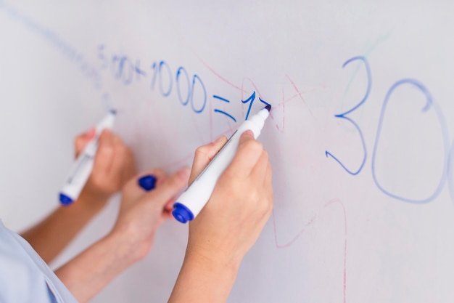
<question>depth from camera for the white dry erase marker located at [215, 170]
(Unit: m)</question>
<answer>about 0.484 meters</answer>
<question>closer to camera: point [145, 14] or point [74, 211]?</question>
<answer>point [145, 14]</answer>
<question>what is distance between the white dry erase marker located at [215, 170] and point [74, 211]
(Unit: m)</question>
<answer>about 0.289 meters</answer>
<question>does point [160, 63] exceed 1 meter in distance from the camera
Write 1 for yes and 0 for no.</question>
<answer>0</answer>
